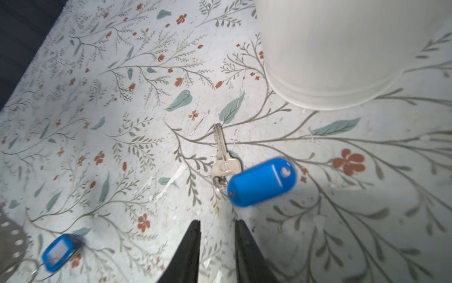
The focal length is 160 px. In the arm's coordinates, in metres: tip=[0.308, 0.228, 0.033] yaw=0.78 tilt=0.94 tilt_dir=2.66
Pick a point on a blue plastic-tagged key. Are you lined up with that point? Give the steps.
Blue plastic-tagged key: pixel (269, 180)
Where the gripper would land if lowered vertically: (228, 225)
Error right in the picture: about 0.033 m
Error up in the picture: about 0.026 m
Picture right, in the arm's axes = (cos(yaw), sin(yaw)) = (cos(0.78), sin(0.78)) = (0.711, 0.703)
Picture up, in the arm's axes = (-sin(yaw), cos(yaw)) = (-0.703, 0.711)
Move = error right * picture right + error up * picture up = 0.033 * (0.711, 0.703) + 0.026 * (-0.703, 0.711) = (0.005, 0.042) m
New position = tip + move = (0.308, 0.228) + (0.005, 0.042) = (0.313, 0.270) m
Distance to move = sqrt(0.005^2 + 0.042^2) = 0.042 m
Lined up (within 0.02 m)? 0.042 >= 0.02, so no
